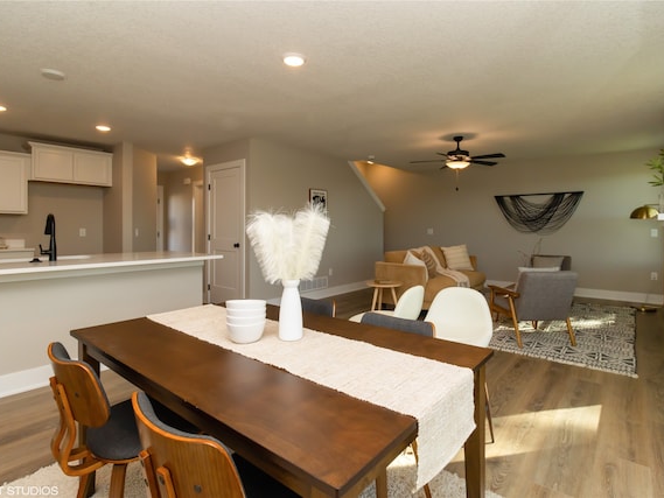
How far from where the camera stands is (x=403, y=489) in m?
1.65

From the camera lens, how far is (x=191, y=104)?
3.65 meters

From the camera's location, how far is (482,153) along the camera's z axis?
6.02 meters

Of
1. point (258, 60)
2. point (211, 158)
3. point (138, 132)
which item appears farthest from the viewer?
point (211, 158)

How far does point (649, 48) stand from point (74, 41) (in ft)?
12.7

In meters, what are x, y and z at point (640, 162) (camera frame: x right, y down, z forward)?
(4.89, -1.37, 5.73)

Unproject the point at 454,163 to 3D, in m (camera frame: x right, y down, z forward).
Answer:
(1.69, -1.17, 5.00)

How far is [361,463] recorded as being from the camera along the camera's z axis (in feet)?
2.43

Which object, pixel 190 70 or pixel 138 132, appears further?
pixel 138 132

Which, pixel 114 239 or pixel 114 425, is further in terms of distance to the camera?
pixel 114 239

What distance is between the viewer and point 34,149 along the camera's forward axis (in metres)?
4.71

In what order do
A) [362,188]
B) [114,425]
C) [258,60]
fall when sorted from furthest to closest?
1. [362,188]
2. [258,60]
3. [114,425]

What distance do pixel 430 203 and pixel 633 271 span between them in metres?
3.68

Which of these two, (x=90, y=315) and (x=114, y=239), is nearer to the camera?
(x=90, y=315)

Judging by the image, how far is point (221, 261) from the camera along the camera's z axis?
18.4ft

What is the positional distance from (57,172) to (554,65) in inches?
225

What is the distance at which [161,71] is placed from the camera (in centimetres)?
289

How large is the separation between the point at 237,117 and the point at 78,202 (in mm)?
3074

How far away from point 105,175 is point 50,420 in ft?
13.3

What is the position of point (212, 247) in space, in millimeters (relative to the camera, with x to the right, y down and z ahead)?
(-1834, -18, 5686)

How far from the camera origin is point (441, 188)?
772 cm

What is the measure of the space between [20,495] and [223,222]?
415 centimetres

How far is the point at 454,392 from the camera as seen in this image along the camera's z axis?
1.07m
